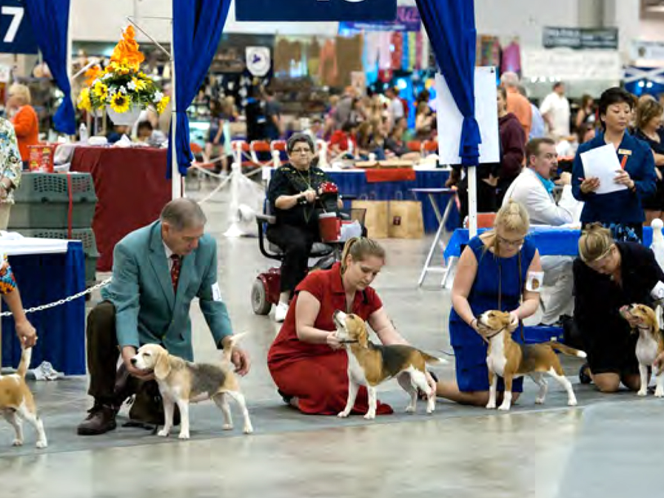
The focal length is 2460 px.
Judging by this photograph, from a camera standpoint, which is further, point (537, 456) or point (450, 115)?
point (450, 115)

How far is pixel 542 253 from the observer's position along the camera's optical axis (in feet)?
40.7

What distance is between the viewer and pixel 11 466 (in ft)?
27.8

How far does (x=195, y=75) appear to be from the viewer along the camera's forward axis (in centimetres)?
1210

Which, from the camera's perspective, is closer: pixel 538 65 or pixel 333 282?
pixel 333 282

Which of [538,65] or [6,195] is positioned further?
[538,65]

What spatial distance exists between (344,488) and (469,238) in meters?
5.45

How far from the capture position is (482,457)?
28.9 feet

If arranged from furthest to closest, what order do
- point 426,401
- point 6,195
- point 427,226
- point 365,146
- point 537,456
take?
point 365,146
point 427,226
point 6,195
point 426,401
point 537,456

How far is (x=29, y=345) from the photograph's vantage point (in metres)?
8.63

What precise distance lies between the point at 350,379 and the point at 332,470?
4.84ft

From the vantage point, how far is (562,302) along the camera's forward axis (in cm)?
1306

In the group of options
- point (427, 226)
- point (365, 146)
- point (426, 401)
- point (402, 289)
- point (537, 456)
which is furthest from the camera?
point (365, 146)

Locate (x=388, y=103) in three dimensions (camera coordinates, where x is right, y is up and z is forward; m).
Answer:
(0.86, 2.20, 37.27)

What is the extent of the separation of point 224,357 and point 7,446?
2.86 feet

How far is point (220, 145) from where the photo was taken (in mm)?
37529

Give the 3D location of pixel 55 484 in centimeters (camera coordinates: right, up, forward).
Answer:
(-90, -77, 805)

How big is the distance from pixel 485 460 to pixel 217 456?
37.6 inches

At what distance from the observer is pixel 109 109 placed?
18.3 meters

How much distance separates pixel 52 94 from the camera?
33.5m

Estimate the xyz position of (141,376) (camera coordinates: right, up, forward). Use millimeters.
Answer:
(-696, -466, 9002)

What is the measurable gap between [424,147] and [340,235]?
51.6 ft

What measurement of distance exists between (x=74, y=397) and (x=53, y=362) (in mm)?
867
